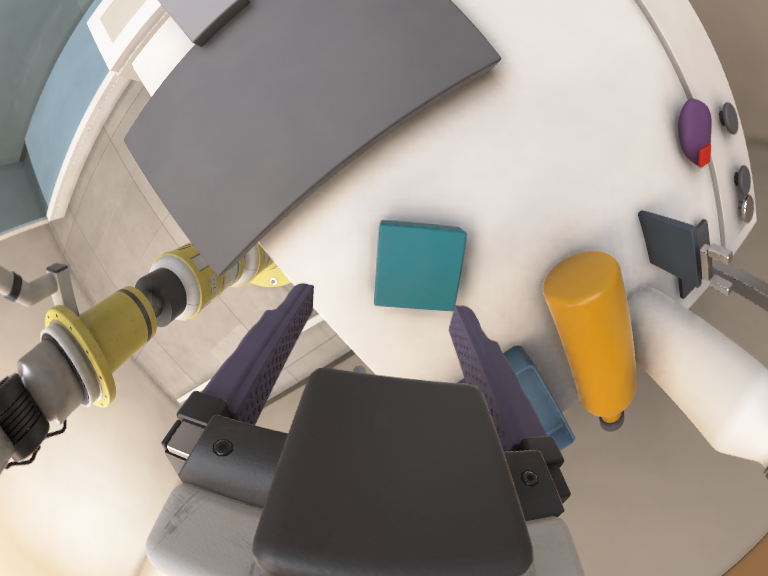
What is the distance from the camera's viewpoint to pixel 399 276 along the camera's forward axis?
0.670 ft

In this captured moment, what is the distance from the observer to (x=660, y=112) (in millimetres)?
157

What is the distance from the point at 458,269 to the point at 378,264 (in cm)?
5.6

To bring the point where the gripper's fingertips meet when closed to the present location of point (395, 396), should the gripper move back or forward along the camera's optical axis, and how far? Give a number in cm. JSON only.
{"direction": "back", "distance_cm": 12.4}

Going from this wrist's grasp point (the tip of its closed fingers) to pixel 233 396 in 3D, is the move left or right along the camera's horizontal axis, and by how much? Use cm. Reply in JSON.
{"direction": "left", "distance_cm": 4.4}

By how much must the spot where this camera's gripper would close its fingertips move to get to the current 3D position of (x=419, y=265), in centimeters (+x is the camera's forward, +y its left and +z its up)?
(3.3, -2.5, 2.7)

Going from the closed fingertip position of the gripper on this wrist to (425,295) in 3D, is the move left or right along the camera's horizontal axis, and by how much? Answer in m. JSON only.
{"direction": "right", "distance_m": 0.030}

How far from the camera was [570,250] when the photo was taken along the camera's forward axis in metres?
0.214

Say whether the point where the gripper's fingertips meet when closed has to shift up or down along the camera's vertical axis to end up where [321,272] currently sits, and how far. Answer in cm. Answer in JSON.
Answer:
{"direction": "up", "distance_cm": 2.4}

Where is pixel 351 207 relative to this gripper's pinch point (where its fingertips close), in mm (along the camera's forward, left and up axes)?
(40, 23, 70)

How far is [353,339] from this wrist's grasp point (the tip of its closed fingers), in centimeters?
9.2

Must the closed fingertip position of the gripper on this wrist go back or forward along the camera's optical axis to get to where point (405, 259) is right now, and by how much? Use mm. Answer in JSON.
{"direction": "forward", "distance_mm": 31}

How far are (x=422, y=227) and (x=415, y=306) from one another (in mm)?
57

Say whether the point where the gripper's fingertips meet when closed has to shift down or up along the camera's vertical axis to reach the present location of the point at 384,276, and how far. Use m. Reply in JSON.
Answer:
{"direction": "up", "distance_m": 0.020}

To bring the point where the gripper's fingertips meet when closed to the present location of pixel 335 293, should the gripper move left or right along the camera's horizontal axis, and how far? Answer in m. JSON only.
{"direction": "left", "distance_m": 0.038}

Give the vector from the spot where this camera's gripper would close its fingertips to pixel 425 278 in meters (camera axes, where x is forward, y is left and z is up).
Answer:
(0.036, -0.029, 0.018)

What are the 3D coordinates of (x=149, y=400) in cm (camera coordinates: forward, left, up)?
(131.8, 143.9, -69.0)

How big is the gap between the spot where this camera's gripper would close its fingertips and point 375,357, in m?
0.101

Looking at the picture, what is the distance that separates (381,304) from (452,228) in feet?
0.243

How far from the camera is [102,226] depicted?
1.054 meters
